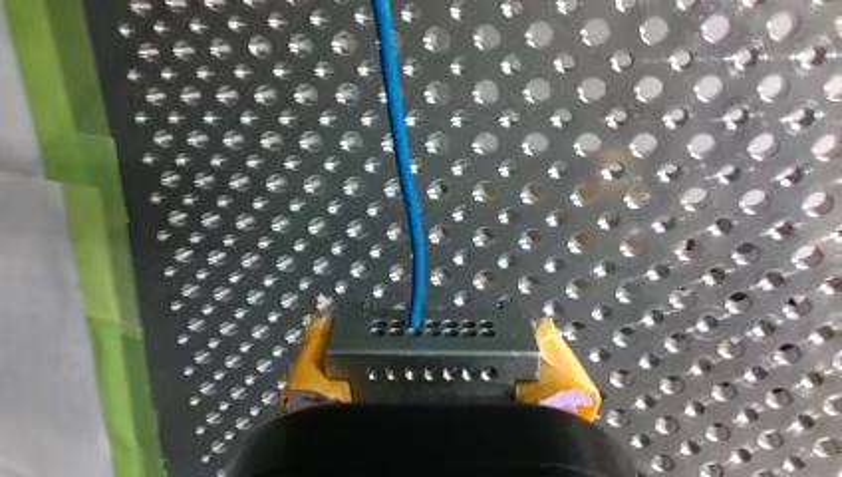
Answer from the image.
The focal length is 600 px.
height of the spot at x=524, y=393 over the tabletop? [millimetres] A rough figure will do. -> 141 millimetres
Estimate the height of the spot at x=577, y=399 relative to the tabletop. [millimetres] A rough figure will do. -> 139 millimetres
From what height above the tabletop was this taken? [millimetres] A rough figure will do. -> 240 millimetres
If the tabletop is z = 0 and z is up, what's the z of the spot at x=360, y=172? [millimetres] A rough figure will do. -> 0 millimetres
